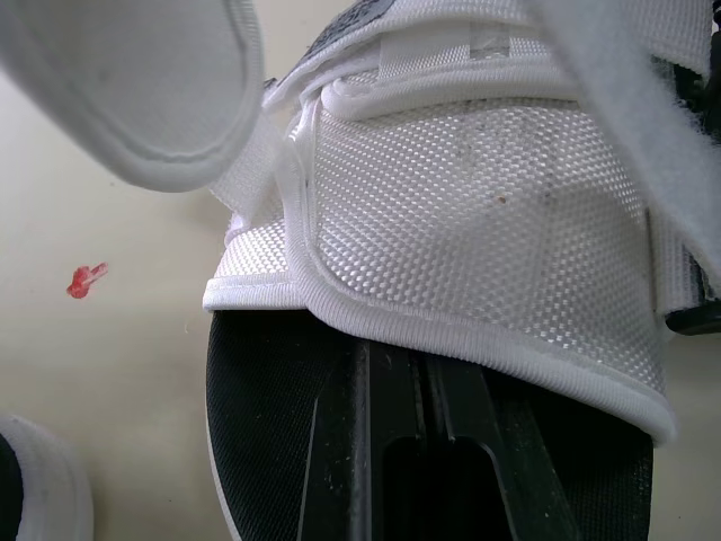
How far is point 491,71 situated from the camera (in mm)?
78

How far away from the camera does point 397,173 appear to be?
0.080 meters

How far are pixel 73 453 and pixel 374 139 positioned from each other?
0.097m

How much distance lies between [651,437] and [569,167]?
0.048 metres

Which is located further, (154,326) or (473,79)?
(154,326)

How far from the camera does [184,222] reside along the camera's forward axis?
0.143 meters

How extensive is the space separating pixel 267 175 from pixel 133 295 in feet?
0.214

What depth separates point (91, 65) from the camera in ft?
0.225

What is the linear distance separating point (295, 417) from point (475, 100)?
6.7 cm

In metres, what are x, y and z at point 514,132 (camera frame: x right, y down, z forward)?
(0.026, -0.024, 0.077)

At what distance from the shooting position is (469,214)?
0.231 ft

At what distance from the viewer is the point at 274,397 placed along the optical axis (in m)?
0.086

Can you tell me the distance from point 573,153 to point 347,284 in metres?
0.045

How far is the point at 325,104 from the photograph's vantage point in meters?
0.094

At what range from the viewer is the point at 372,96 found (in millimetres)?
86

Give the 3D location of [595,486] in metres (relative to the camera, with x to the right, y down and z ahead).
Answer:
(0.039, 0.036, 0.073)

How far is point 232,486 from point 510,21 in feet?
0.323

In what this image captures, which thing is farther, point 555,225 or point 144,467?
point 144,467

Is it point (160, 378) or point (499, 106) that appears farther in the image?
point (160, 378)

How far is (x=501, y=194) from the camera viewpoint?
7.2cm

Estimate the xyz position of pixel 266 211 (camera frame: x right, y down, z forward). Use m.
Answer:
(-0.020, -0.012, 0.093)
